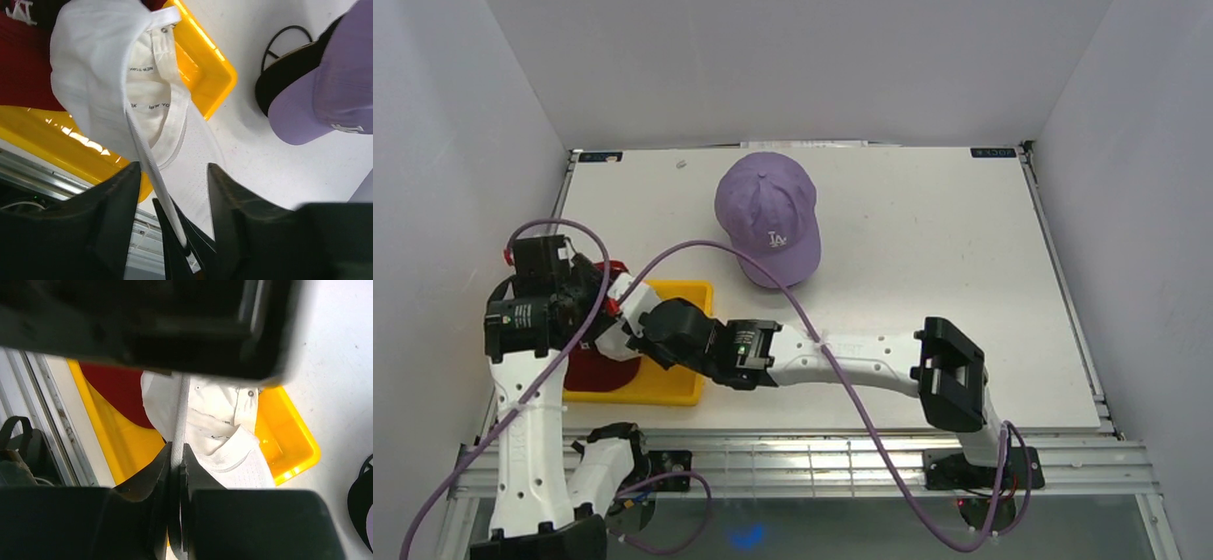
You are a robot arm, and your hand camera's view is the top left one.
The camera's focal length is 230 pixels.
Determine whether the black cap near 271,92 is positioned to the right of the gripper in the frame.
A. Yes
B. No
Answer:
A
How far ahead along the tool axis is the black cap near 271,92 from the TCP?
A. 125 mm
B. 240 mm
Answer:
B
